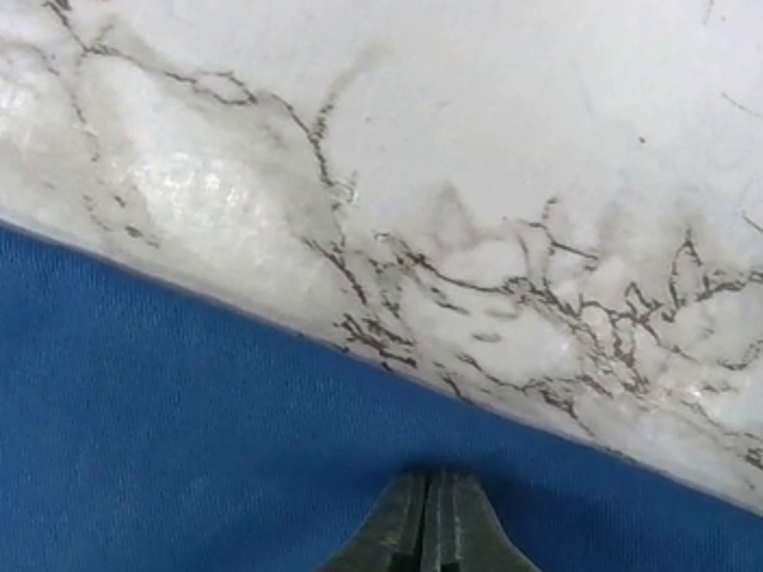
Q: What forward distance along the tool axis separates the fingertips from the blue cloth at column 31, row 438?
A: about 0.6 cm
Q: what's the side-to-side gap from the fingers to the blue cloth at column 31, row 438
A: 6.9 cm to the left
